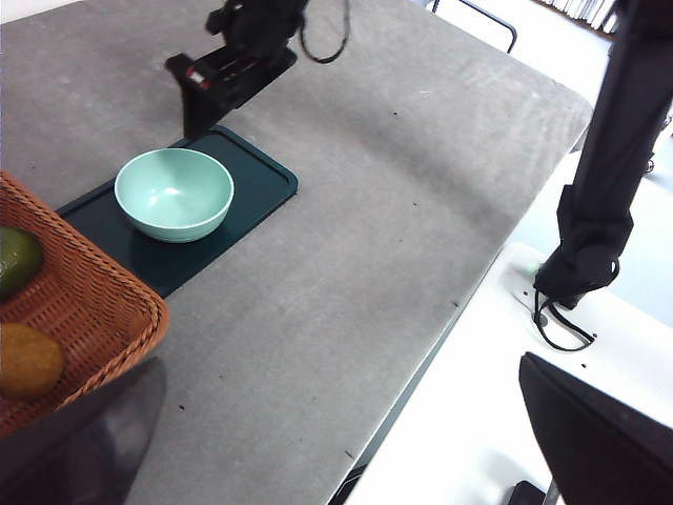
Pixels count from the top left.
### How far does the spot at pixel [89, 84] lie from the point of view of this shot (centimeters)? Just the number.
67.5

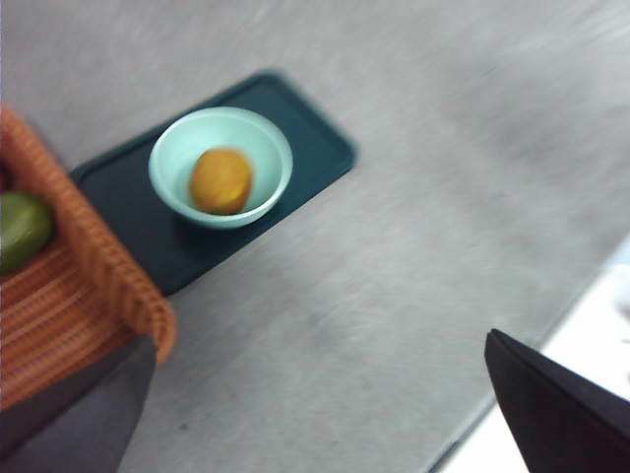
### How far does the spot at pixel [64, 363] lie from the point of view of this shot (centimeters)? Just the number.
35.7

